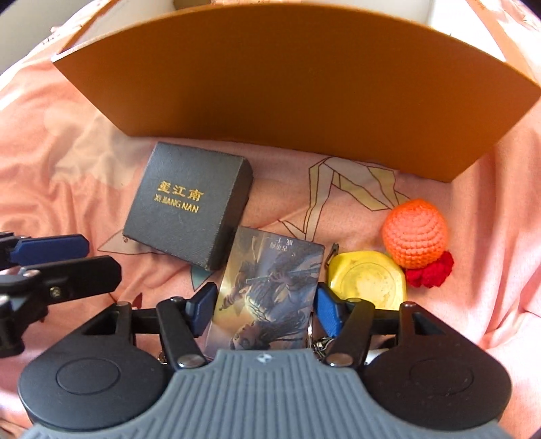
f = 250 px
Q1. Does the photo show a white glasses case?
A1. no

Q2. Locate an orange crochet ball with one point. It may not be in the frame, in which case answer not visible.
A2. [416, 232]

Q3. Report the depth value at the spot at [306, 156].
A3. Close to 17.6 centimeters.

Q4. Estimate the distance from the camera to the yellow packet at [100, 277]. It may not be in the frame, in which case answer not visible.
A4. not visible

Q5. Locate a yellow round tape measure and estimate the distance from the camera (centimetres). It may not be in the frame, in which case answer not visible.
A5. [366, 285], 14.0 centimeters

